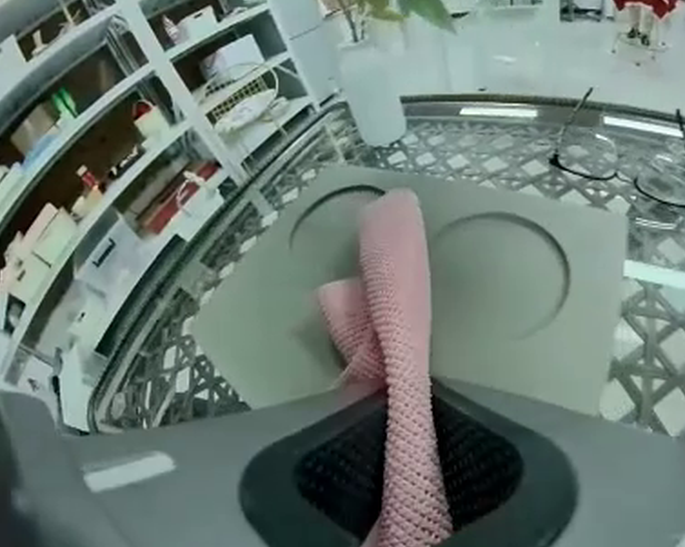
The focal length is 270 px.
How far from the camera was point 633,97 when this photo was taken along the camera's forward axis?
0.91 metres

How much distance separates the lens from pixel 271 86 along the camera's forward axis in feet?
7.12

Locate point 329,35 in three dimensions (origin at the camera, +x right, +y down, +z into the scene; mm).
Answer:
(-256, -2268, 2143)

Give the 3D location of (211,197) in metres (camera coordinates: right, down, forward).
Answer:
(-0.856, -0.466, 1.731)

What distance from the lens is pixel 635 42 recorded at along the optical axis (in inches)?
42.72

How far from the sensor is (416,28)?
3.01 metres

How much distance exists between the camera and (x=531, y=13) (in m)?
0.67

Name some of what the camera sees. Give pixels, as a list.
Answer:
- box [2, 68]
- pink knitted cloth [395, 369]

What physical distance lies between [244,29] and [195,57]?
48.3 cm

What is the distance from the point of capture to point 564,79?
1.29 meters

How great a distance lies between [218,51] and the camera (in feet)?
5.16

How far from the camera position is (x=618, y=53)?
115.7 cm
